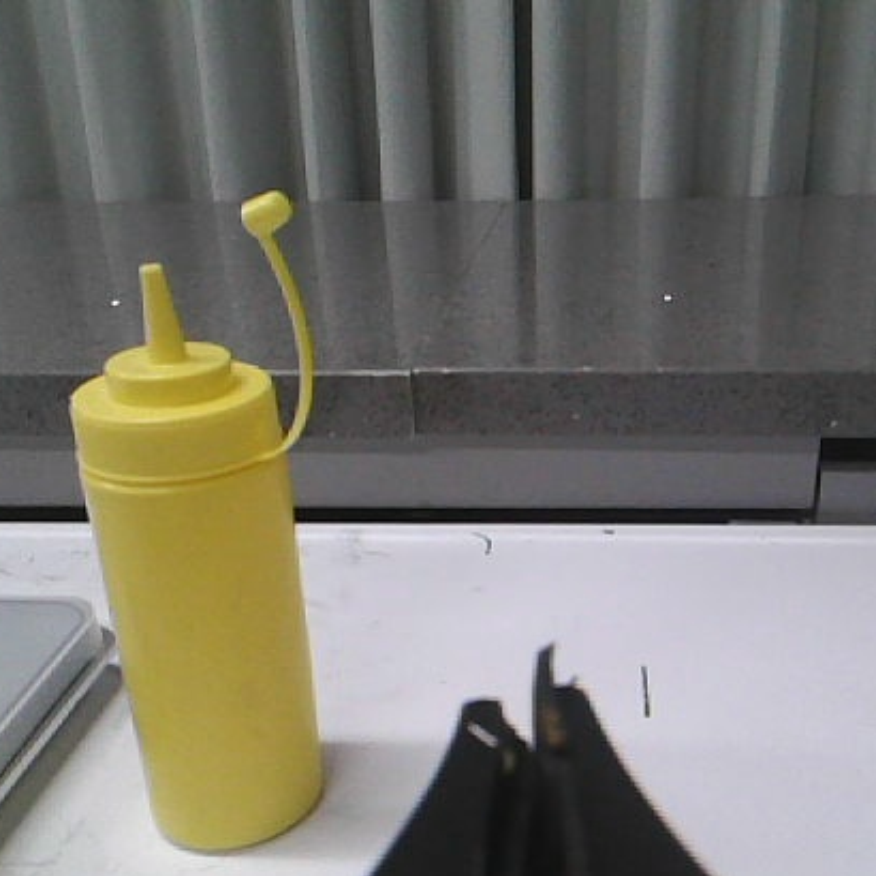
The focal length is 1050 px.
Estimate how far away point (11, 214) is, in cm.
110.5
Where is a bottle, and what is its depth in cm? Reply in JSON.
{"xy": [180, 439], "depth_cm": 31.2}
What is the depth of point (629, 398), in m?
0.573
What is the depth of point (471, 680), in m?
0.469
